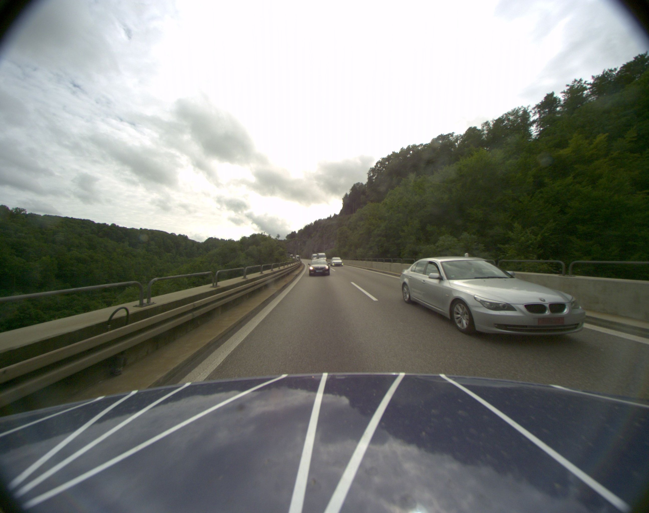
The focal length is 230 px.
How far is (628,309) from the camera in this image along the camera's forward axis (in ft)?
15.1

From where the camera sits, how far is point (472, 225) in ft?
78.3

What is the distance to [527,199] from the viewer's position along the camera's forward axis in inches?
899

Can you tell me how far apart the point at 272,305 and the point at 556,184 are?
2788cm

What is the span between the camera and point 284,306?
7960mm

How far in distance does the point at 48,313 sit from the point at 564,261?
2738cm

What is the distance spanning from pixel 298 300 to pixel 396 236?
27682 mm

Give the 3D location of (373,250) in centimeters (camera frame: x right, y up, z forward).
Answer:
(759, 136, 3589)

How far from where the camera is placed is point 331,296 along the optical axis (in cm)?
964

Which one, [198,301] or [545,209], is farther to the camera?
[545,209]

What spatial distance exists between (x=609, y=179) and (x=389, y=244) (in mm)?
21614

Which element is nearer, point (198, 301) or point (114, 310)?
point (198, 301)

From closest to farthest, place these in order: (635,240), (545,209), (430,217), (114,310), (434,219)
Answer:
(635,240) < (545,209) < (430,217) < (434,219) < (114,310)

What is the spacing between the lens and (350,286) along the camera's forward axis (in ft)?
41.5

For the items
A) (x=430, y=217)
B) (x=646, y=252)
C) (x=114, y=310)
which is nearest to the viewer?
(x=646, y=252)

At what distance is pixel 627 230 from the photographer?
16343mm

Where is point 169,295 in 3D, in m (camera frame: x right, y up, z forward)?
(-49.52, -11.55, 72.25)

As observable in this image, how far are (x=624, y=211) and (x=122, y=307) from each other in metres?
95.0

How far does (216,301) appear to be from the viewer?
213 inches

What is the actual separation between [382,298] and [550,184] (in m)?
30.2

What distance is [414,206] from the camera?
33099mm

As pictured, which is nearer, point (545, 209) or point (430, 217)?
point (545, 209)

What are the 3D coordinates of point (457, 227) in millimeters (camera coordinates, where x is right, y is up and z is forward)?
(17525, 4252, 30245)
